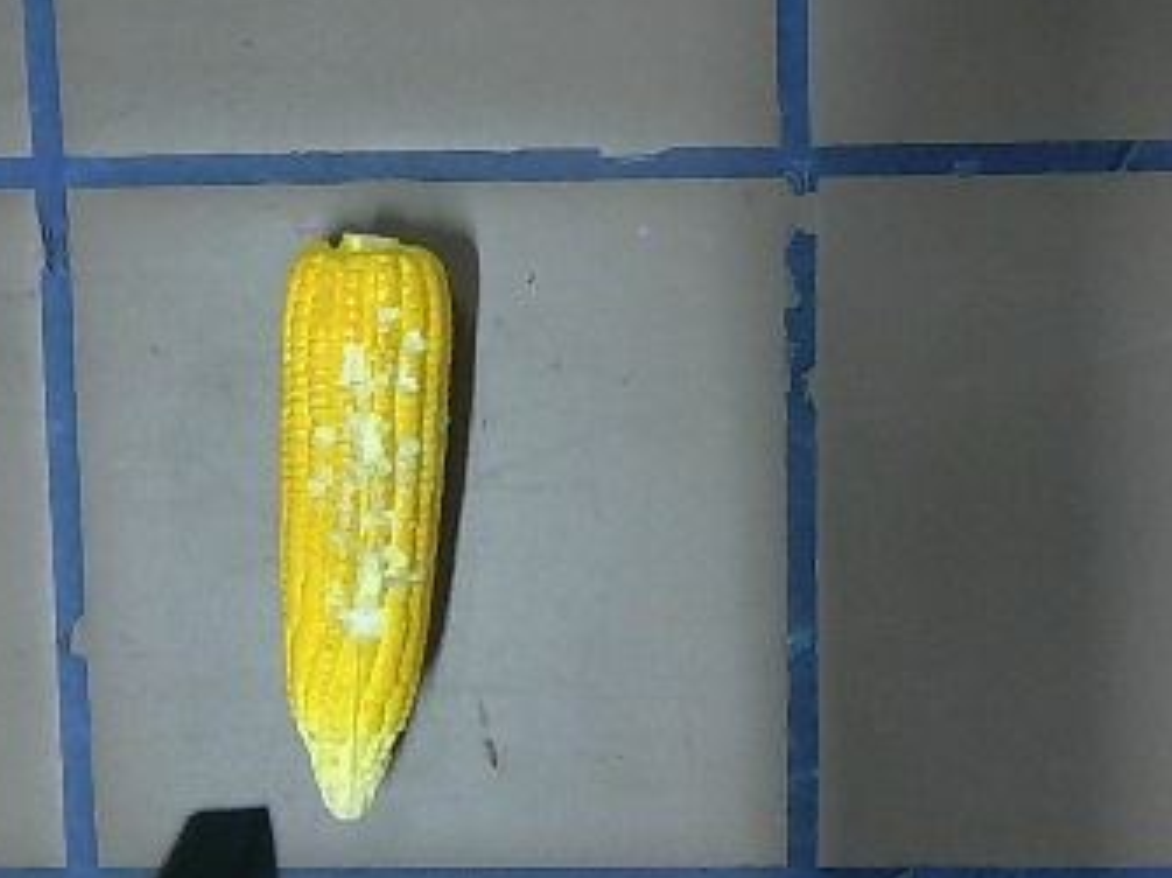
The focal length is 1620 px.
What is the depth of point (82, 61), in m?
0.52
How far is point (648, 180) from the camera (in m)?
0.52
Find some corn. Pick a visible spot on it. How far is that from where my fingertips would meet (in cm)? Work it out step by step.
Where the fingertips would meet: pixel (757, 838), depth ~ 16.0 cm
Corn: pixel (369, 302), depth ~ 48.3 cm
Ahead = object depth - fingertip depth = 48.3 - 16.0 = 32.3 cm
Right of the fingertips ~ -9.2 cm
Down from the fingertips ~ -4.3 cm
Distance = sqrt(ahead**2 + right**2 + down**2) = sqrt(32.3**2 + (-9.2)**2 + (-4.3)**2) = 33.9 cm
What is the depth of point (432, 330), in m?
0.49
